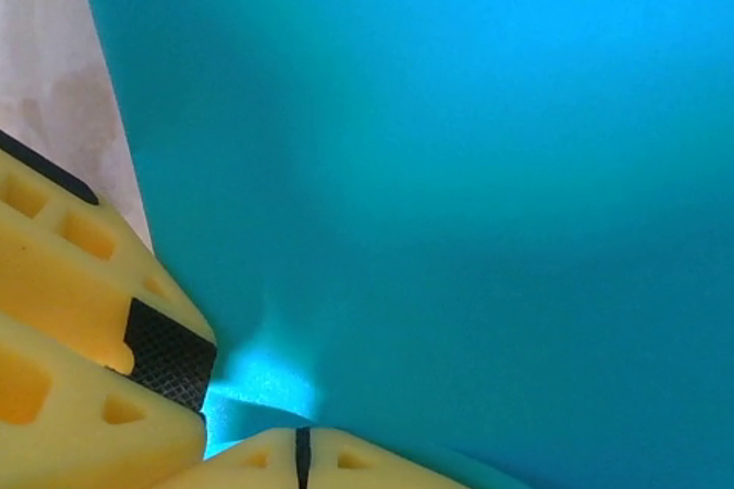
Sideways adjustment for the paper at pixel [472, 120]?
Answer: 18 mm to the right.
